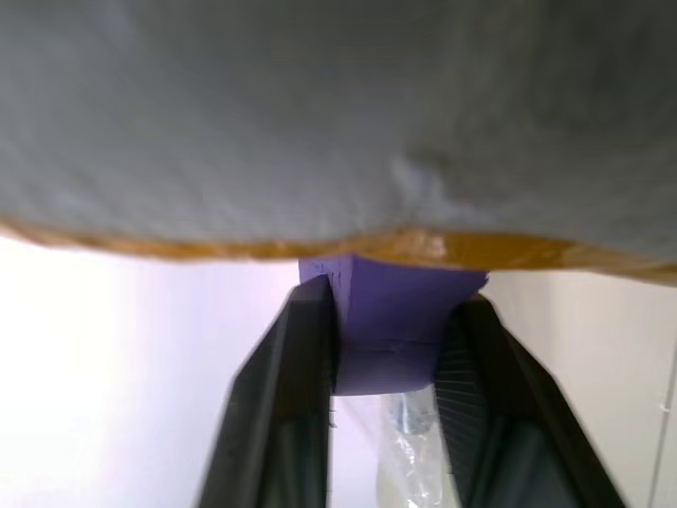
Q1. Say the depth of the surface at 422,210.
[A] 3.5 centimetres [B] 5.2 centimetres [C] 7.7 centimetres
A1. B

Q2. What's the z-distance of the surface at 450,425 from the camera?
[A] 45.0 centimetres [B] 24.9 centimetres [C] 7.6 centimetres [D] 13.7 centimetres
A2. C

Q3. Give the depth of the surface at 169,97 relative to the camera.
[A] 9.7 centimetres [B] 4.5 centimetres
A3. B

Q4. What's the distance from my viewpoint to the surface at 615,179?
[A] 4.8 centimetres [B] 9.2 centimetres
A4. A

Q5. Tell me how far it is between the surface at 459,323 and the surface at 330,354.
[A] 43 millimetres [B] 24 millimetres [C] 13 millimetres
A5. B

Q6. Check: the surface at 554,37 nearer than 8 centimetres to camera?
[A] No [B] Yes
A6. B

